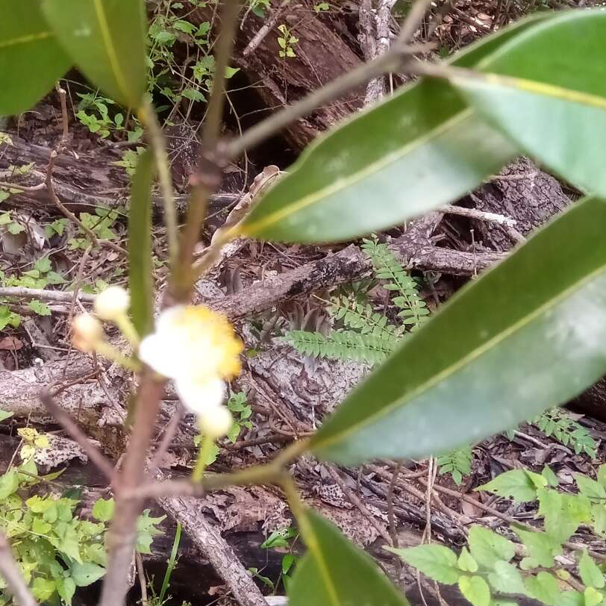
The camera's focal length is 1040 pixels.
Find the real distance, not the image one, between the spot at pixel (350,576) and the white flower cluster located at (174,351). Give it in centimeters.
7.7

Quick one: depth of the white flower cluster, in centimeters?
23.1

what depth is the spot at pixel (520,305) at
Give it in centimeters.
25.7

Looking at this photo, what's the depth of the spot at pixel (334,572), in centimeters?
25.7

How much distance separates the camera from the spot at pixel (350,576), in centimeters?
25.6

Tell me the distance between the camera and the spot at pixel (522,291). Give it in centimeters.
25.8

